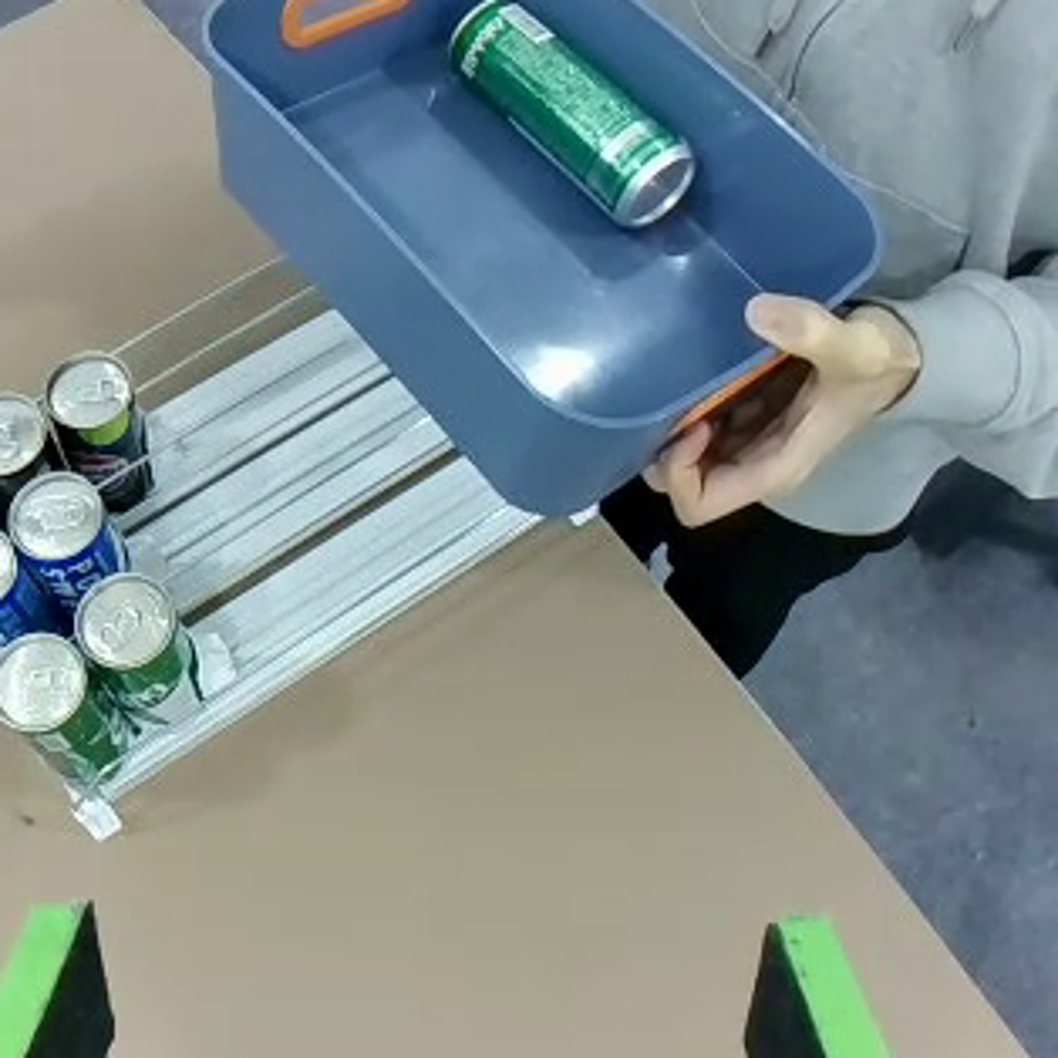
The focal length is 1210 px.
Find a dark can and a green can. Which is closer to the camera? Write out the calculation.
Dark can: at (99, 422), depth ≈ 66.5 cm
Green can: at (594, 133), depth ≈ 53.5 cm
Compare the depths: 53.5 < 66.5
Closer: green can
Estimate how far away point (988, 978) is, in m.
1.55
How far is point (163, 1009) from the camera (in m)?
0.67
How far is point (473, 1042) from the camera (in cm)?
66.5
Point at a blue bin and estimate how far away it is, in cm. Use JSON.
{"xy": [557, 335], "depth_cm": 55.2}
